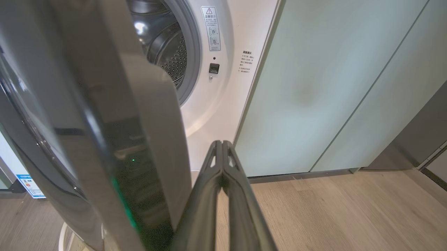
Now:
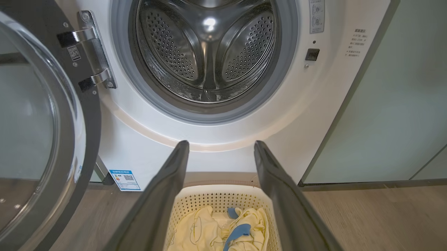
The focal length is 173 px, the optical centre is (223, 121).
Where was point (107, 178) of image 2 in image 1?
[16, 184]
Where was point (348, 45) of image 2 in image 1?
[239, 63]
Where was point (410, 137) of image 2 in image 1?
[302, 137]
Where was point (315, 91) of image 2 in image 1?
[220, 99]
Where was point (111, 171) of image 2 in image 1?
[18, 176]
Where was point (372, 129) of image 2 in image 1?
[271, 130]
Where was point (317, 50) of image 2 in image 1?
[218, 65]
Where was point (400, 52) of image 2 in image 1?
[282, 71]
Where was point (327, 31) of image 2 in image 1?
[223, 50]
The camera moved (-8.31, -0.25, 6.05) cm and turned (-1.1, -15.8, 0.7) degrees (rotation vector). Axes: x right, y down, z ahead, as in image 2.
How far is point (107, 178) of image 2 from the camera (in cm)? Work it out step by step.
Same point in image 1: (16, 184)
Lens distortion: too large to triangulate
Depth by eye ≈ 56.4 cm
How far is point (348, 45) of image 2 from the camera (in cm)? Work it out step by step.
Same point in image 1: (239, 63)
Lens distortion: too large to triangulate
Depth by eye ≈ 29.7 cm
